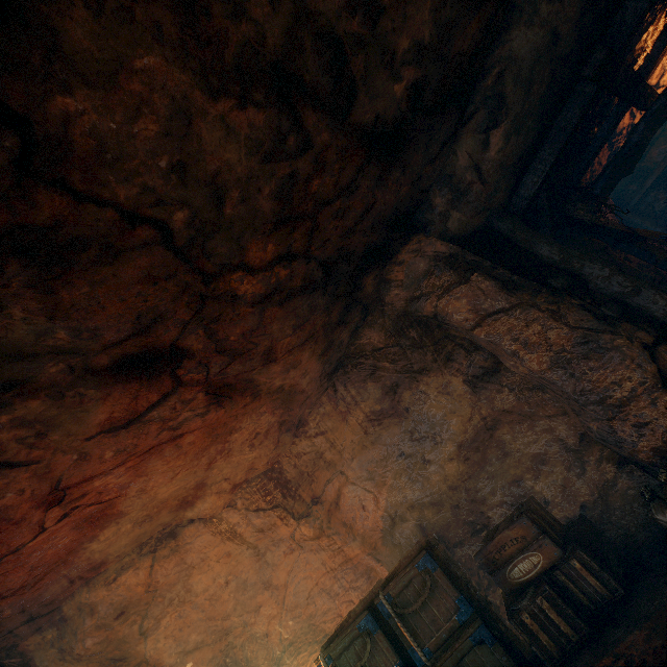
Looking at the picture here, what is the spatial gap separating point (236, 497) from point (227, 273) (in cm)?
580

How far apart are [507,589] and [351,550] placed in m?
3.98

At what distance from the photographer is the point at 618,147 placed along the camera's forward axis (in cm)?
769

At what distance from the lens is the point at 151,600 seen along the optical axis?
21.8 ft

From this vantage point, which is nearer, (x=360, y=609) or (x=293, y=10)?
(x=293, y=10)

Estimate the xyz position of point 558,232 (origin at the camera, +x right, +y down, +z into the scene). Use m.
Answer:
(4.52, -2.03, 6.72)

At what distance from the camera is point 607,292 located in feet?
15.0

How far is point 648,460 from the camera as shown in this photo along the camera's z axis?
4.13 meters

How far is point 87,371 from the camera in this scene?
325 centimetres

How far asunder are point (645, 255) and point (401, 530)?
7.31 meters

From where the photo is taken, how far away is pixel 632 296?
4344 millimetres

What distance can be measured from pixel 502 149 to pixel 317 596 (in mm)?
9444

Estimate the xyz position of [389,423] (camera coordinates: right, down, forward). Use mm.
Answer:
(1272, 2056, 7605)

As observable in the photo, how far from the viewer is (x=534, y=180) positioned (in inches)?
201

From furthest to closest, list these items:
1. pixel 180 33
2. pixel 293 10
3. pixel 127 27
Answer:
1. pixel 293 10
2. pixel 180 33
3. pixel 127 27

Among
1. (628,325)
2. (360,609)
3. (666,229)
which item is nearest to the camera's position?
(628,325)

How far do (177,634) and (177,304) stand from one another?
7.61m

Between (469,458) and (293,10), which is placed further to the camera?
(469,458)

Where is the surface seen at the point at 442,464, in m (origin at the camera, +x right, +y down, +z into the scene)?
(2.16, 2.60, 6.63)

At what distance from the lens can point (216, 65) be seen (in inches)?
91.2

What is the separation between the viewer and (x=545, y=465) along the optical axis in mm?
5930

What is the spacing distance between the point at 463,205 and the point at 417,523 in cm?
633

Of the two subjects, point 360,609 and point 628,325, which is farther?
point 360,609
